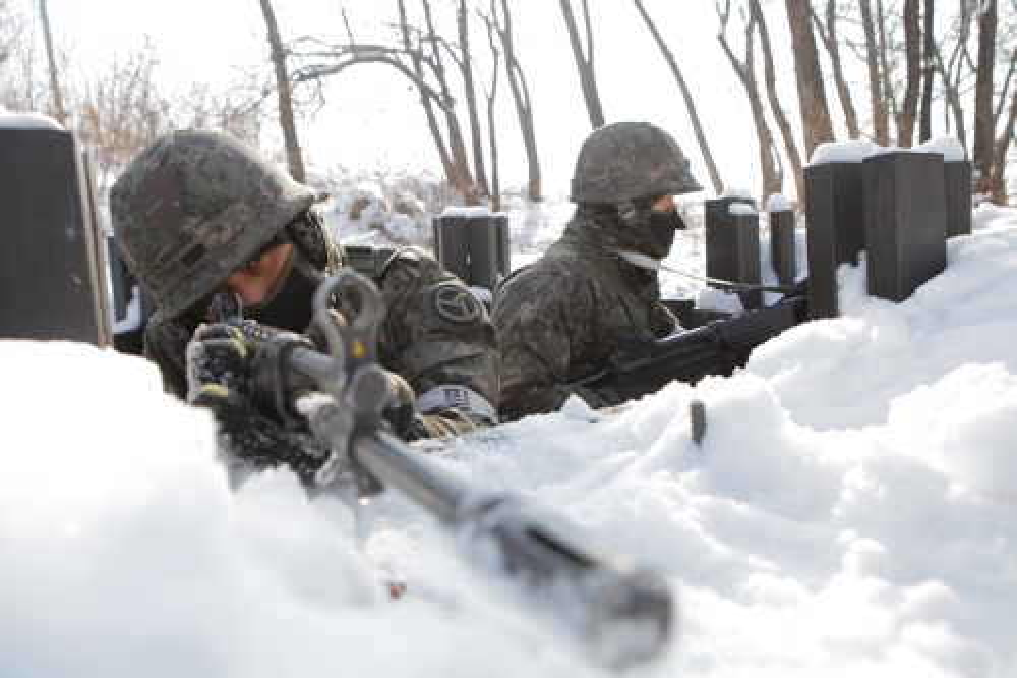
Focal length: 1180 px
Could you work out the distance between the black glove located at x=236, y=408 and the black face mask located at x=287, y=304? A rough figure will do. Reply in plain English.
I'd say 0.5 m.
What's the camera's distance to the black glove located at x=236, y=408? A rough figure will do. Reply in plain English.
Its depth is about 1.2 m.
